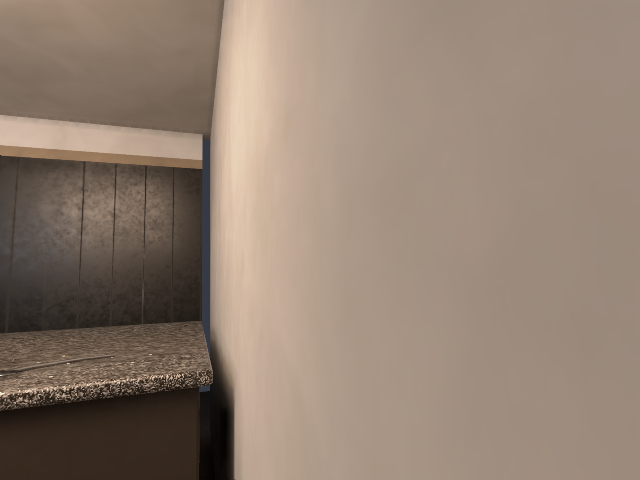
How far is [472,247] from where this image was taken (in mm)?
174

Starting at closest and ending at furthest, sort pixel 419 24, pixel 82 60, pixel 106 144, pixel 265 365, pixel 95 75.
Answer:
pixel 419 24 < pixel 265 365 < pixel 82 60 < pixel 95 75 < pixel 106 144

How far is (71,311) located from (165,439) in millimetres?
2158

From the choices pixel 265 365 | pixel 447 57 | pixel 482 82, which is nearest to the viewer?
pixel 482 82

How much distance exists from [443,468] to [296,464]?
1.108 feet

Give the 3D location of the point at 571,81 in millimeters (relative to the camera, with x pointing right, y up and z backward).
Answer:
(89, 56, -129)

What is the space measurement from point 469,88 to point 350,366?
0.230 metres

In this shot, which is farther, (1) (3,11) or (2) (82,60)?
(2) (82,60)

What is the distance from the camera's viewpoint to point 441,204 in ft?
0.643

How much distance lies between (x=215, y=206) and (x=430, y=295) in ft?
7.632

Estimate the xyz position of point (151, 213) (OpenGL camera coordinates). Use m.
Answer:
(-1.396, 0.220, -2.999)

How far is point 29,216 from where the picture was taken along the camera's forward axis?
2721mm

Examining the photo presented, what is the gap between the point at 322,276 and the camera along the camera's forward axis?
0.378 meters

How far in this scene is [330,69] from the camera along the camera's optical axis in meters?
0.359

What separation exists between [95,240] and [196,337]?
1.539 meters

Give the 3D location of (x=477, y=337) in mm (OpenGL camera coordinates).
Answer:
(74, -46, -171)

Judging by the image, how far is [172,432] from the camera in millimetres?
1102

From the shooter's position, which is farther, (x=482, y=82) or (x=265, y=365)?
(x=265, y=365)

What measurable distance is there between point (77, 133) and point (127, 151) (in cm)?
38.0

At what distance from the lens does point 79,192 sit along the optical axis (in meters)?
2.849

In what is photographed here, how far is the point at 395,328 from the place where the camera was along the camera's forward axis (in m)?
0.240

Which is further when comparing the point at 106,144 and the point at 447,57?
the point at 106,144

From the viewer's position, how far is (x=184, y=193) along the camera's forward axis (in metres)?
3.105
